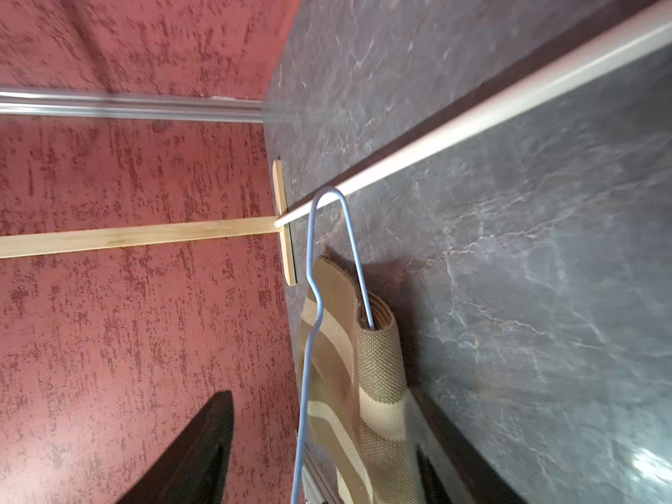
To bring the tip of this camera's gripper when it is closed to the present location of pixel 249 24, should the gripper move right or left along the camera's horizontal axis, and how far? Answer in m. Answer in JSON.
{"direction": "left", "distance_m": 0.134}

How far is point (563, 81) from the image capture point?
12.7cm

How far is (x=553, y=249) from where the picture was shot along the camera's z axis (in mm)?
157

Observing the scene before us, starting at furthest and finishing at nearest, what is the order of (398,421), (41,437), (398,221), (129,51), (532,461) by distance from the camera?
(41,437)
(129,51)
(398,221)
(398,421)
(532,461)

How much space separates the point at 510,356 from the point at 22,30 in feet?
2.205

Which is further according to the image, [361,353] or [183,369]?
[183,369]

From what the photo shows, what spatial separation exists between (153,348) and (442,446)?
641mm

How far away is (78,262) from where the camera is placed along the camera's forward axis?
0.501 meters

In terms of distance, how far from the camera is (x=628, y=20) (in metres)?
0.107

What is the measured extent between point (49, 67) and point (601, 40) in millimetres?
692

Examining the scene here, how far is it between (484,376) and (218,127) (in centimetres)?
67.4

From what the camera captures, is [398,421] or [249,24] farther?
[249,24]

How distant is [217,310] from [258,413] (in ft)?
0.811

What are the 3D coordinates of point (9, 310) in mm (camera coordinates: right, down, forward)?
(-574, 95, 453)

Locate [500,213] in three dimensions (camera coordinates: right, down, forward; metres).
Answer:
(0.098, -0.022, 0.178)

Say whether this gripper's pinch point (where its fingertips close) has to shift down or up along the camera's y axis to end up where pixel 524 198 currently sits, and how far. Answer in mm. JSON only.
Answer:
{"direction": "up", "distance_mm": 77}

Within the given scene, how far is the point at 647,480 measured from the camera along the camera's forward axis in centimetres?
13.8

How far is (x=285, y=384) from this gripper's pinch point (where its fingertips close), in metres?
0.648

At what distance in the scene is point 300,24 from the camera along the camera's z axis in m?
0.387

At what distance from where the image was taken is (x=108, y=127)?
0.533 meters

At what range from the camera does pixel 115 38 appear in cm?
40.6

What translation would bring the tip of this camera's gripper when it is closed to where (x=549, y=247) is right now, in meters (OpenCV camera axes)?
(0.119, -0.052, 0.062)

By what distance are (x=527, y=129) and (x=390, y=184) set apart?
0.117 m

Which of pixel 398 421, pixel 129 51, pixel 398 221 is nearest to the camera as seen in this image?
pixel 398 421

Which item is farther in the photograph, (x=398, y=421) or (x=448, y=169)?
(x=398, y=421)

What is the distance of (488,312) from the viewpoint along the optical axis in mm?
194

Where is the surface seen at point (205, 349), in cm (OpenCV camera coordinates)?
(-28.7, 19.8, 60.1)
